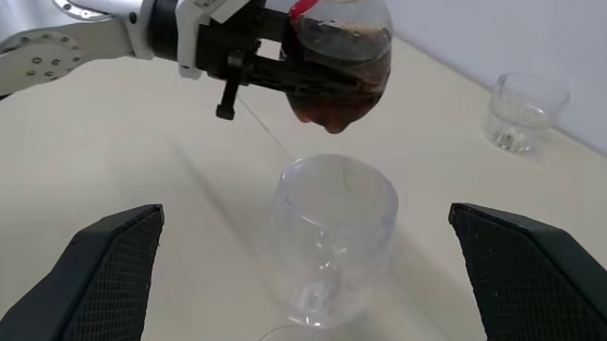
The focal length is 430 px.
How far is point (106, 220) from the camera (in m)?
0.087
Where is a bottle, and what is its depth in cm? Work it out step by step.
Location: (340, 23)
Edge pixels: (295, 34), (391, 35)
Size in the image = √((391 − 295)² + (35 − 34)²) = 96 px
True size ≈ 5.8 cm
Depth = focal length × true size / size in the image = 430 × 5.8 / 96 = 26.0 cm
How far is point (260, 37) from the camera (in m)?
0.272
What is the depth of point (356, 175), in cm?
23.4
